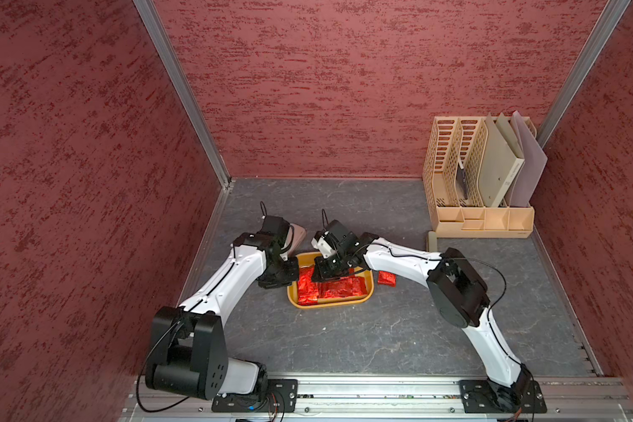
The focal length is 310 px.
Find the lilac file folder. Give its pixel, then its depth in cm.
(524, 190), 102.6 cm
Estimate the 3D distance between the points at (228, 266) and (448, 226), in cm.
72.2
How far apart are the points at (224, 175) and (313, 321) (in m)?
0.707
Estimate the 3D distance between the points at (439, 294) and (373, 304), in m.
0.394
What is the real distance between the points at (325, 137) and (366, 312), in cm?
62.2
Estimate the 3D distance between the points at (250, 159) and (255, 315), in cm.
60.4
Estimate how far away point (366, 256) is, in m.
0.687
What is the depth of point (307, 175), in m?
1.269
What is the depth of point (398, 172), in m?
1.254
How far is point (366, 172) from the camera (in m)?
1.250
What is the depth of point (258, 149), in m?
1.162
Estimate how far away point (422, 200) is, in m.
1.176
